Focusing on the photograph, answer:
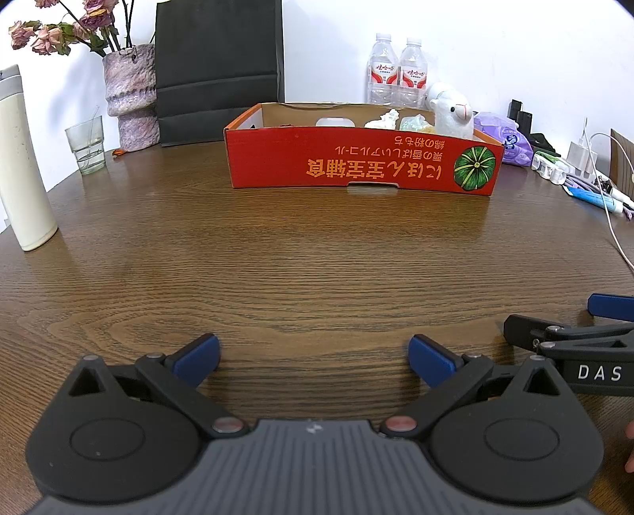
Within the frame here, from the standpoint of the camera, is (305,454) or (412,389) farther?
(412,389)

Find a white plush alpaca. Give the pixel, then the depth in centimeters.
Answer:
(452, 115), 30.1 centimeters

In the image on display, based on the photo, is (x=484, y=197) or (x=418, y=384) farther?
(x=484, y=197)

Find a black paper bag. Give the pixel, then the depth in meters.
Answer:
[217, 67], 0.436 meters

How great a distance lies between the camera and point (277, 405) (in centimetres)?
13.0

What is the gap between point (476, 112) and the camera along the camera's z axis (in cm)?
54.2

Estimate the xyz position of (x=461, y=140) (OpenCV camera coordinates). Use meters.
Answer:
(0.162, -0.140, 0.281)

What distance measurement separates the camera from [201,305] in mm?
181

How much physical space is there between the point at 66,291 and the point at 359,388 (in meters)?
0.241

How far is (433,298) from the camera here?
0.188 meters

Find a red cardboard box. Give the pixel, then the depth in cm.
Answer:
(356, 168), 30.8 cm

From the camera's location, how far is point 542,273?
20.8 centimetres

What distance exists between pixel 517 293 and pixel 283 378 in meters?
0.181

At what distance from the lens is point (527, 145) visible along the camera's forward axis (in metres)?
0.442

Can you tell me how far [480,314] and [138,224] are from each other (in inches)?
12.52

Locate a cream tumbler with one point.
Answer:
(24, 166)

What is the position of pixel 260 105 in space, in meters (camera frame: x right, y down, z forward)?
(-0.095, -0.271, 0.443)

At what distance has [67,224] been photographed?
276 millimetres

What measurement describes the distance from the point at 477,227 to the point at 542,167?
376mm

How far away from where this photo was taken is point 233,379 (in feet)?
0.460

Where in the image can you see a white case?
(335,121)

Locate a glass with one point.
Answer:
(85, 145)

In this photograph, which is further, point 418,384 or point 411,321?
point 411,321
